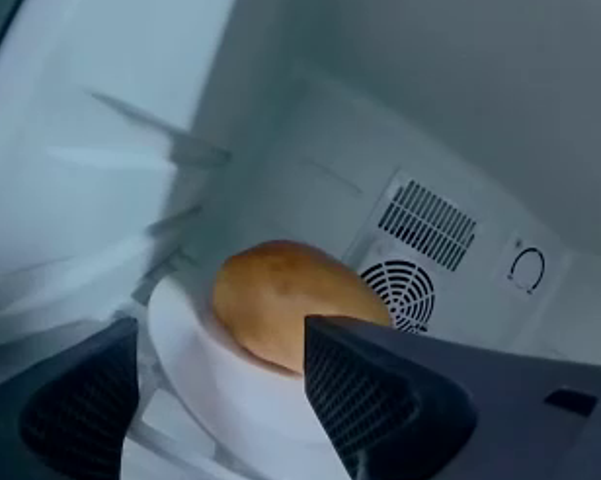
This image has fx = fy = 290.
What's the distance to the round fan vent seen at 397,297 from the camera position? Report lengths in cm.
That's 24.4 cm.
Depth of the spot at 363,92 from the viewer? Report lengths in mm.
It's 212 mm away.
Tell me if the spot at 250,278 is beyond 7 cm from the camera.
yep
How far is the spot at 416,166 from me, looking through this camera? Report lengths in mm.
Depth: 231 mm.
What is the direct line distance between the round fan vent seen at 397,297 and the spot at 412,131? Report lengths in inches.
They're about 5.1 in apart.
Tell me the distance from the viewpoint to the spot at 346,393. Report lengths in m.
Maybe 0.083 m.
